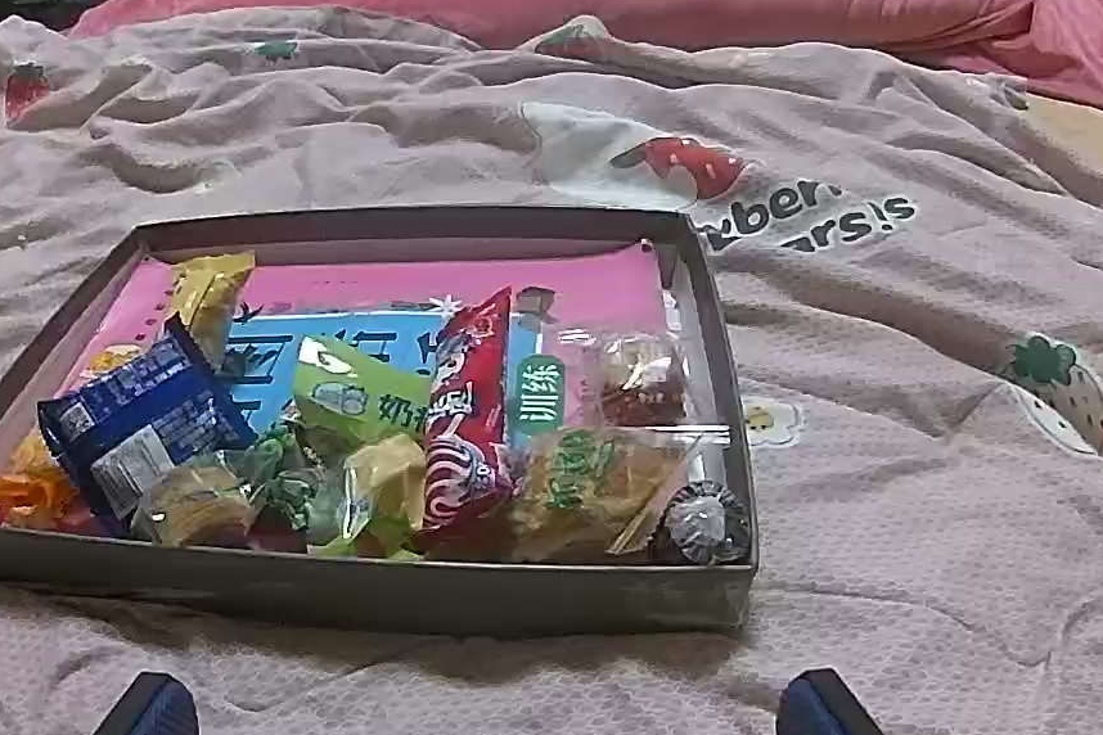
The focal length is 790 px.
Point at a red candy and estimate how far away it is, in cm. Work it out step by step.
Pixel: (469, 393)
Endpoints: (427, 413), (506, 414)
Size in the image = sqrt((506 - 427)**2 + (414 - 413)**2) = 79 px
Actual size ~ 2.7 cm
Distance = focal length * actual size / size in the image = 790 * 2.7 / 79 = 27.0 cm
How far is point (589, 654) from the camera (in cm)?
22.8
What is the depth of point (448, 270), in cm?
39.1
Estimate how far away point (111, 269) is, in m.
0.379
